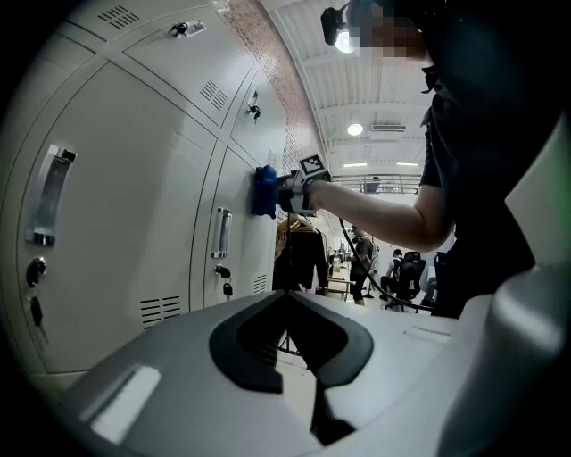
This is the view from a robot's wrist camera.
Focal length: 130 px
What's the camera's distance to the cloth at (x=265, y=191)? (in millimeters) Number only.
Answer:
358
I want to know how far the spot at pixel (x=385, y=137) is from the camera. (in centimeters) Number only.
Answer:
354
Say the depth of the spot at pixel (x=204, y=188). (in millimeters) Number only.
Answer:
229
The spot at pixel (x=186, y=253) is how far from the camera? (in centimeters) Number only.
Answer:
20
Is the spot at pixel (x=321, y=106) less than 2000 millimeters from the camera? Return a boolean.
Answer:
false
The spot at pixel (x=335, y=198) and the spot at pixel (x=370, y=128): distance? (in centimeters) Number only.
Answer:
534
